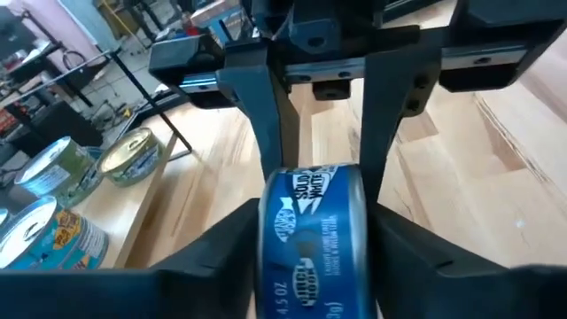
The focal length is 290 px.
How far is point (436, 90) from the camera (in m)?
0.33
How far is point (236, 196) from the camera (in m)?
0.34
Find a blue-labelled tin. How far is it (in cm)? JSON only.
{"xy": [312, 277], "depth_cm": 8.0}
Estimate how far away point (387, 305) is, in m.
0.08
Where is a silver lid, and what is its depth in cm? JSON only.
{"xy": [34, 217], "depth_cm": 27.0}
